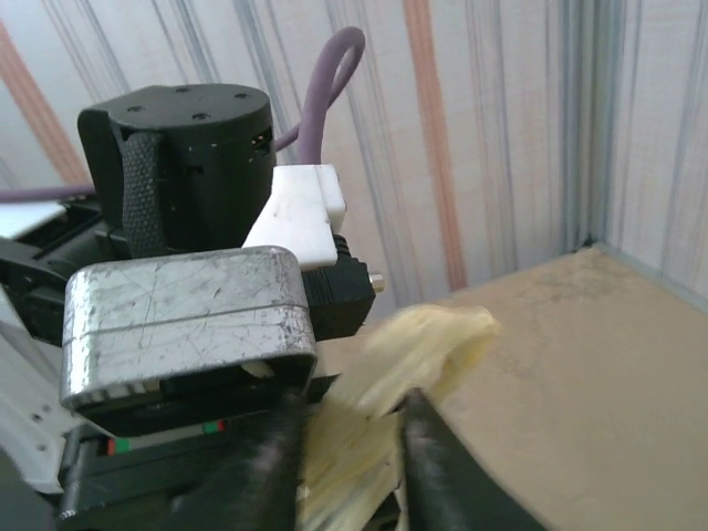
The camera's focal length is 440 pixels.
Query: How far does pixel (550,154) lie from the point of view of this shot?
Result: 73.7cm
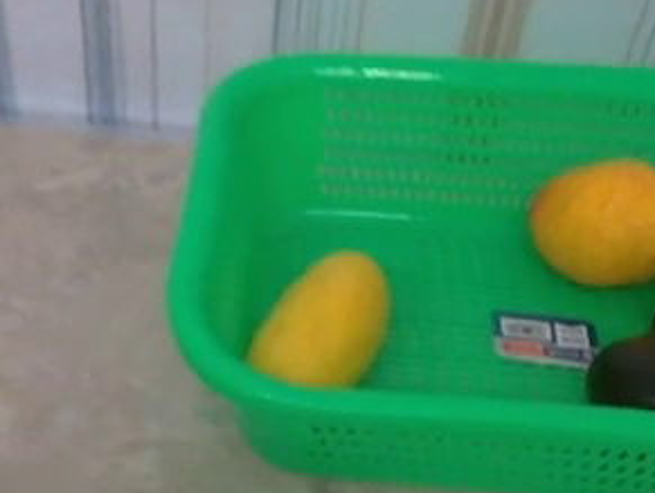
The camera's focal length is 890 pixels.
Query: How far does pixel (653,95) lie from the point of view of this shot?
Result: 53.3cm
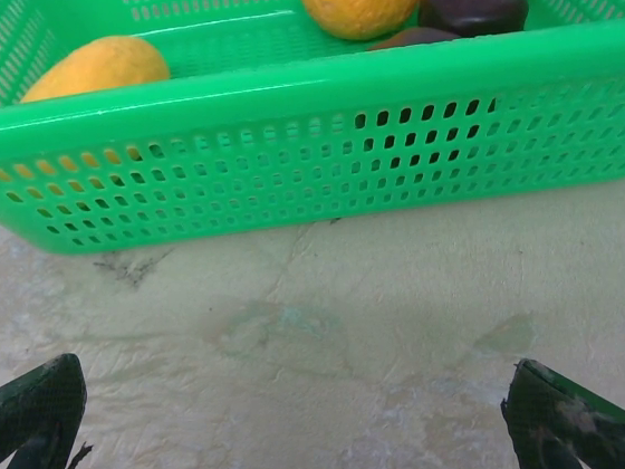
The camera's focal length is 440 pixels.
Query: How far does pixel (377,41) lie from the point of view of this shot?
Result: 28.4cm
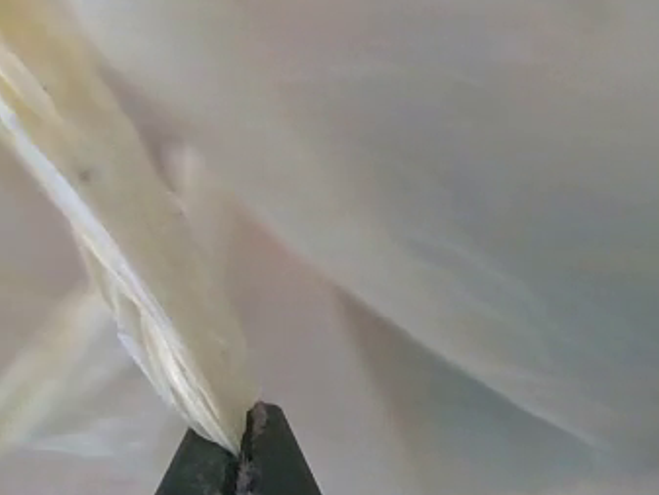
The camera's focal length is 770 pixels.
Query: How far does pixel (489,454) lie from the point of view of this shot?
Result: 29.5cm
